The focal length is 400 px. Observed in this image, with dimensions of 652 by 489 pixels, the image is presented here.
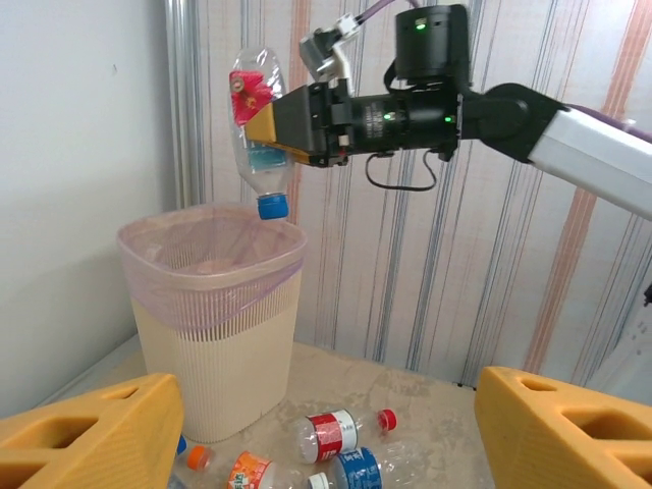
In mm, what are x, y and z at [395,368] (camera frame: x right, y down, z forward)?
(149, 255, 802)

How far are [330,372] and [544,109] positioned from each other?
600 millimetres

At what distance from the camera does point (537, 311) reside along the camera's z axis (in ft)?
2.43

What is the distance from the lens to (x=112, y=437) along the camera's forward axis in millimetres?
66

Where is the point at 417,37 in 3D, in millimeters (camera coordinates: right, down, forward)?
(85, -183, 352)

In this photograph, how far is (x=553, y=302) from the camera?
72.4 centimetres

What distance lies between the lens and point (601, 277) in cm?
68.6

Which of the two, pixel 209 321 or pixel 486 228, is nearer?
pixel 209 321

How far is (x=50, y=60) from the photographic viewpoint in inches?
24.54

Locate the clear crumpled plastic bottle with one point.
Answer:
(256, 71)

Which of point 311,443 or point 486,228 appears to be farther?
point 486,228

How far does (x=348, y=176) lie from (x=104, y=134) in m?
0.47

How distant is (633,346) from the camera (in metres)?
0.40

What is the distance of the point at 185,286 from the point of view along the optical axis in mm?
498

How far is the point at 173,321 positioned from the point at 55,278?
1.097 feet

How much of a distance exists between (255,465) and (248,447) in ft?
0.33

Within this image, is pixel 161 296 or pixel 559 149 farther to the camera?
pixel 161 296

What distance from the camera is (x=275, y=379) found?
65.8 centimetres
